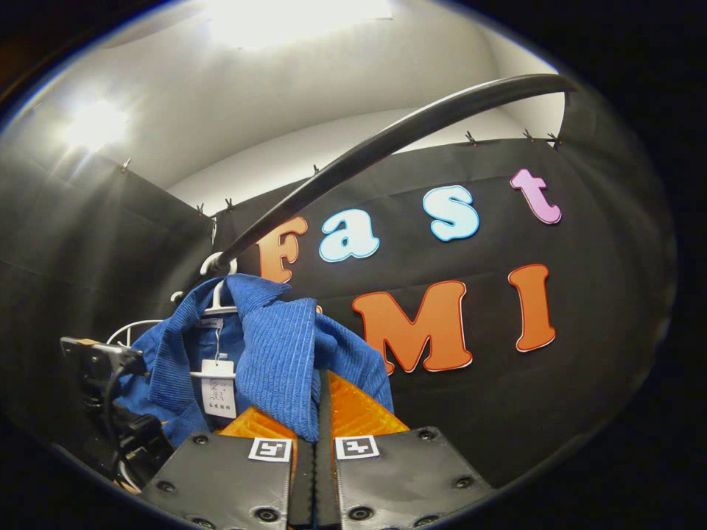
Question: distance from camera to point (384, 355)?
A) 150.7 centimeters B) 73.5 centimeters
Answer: B

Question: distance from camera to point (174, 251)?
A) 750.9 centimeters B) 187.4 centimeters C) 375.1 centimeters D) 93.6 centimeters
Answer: D

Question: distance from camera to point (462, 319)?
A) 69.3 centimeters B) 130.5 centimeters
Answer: A

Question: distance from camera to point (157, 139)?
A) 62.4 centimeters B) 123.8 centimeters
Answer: B

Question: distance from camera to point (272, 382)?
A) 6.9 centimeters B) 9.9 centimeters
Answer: B

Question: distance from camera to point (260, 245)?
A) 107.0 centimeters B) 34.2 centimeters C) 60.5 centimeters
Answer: A

